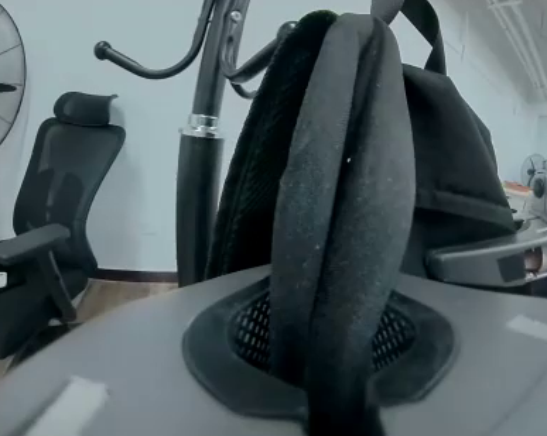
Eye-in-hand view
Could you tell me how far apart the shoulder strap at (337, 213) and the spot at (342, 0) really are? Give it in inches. Roughly 61.2 in in a straight line.
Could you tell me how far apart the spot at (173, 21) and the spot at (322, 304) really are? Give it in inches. Roughly 49.0 in in a straight line.
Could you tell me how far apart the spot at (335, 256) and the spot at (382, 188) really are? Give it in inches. Roughly 1.1 in in a straight line.
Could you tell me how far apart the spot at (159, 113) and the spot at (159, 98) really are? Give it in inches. Roughly 2.9 in in a straight line.
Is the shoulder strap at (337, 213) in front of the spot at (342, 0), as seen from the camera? Yes
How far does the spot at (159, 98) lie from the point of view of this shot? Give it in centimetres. 86.8 cm, roughly.
